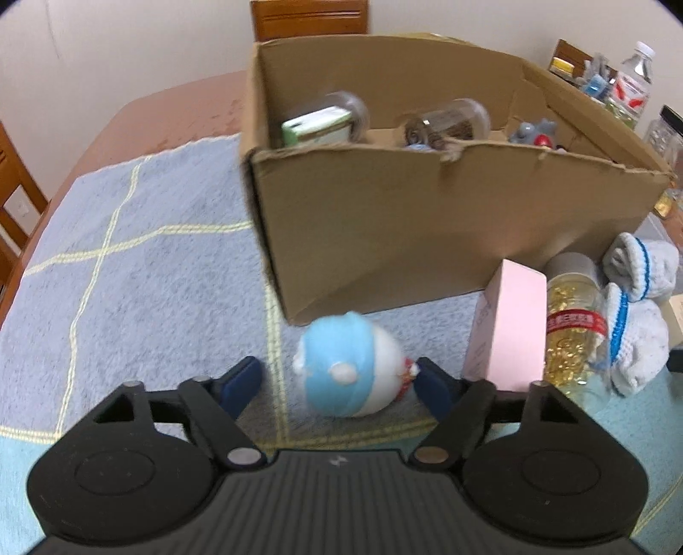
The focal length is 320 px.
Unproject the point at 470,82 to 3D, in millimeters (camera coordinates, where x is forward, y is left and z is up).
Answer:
(267, -142, 218)

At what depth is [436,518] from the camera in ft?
0.137

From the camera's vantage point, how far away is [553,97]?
0.738 ft

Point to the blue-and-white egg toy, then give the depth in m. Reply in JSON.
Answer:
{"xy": [351, 369], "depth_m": 0.116}

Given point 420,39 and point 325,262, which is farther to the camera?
point 420,39

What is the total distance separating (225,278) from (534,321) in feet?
0.580

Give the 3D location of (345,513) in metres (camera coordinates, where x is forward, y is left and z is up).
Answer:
(0.044, -0.001, -0.038)

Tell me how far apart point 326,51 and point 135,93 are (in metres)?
1.081

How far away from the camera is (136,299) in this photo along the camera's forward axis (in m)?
0.180

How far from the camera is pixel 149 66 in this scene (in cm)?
77.1

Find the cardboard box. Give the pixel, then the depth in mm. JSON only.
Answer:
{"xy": [427, 222], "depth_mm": 119}

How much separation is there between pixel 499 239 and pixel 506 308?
0.108 ft

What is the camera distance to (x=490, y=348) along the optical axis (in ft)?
0.414

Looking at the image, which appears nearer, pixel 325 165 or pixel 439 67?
pixel 325 165

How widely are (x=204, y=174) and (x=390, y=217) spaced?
0.703 feet

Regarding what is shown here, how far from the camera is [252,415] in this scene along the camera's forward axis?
5.70 inches

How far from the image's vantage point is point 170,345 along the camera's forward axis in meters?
0.163

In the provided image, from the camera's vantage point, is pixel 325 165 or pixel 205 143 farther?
pixel 205 143

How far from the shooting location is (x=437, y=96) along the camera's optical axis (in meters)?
0.279
